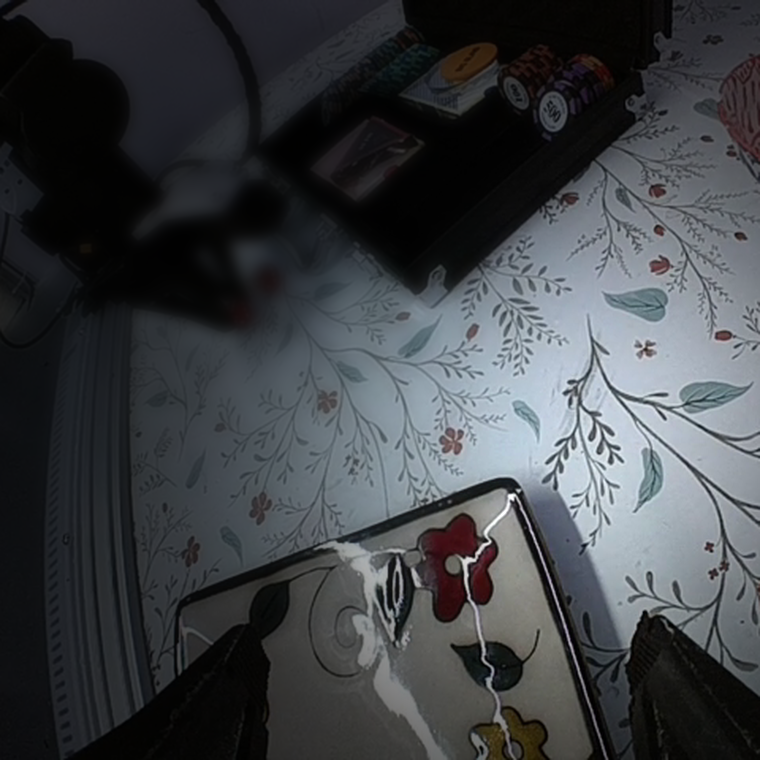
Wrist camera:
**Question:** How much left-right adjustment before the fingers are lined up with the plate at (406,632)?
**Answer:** 16 mm left

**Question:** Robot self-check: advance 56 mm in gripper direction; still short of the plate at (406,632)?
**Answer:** Yep

